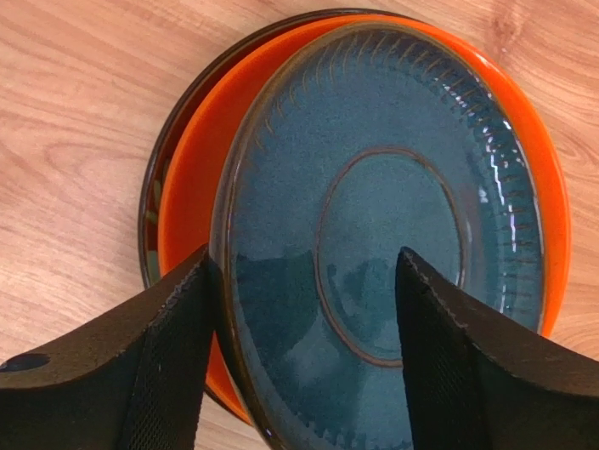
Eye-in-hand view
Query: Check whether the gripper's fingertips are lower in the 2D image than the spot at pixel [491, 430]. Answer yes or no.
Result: No
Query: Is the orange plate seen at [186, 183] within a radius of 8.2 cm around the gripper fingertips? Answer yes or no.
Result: Yes
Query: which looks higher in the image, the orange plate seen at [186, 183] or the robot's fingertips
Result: The orange plate seen at [186, 183]
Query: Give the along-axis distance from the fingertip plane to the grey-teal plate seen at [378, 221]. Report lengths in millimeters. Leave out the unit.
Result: 24
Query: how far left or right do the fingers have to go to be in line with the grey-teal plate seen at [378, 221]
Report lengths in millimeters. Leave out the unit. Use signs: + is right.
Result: +22
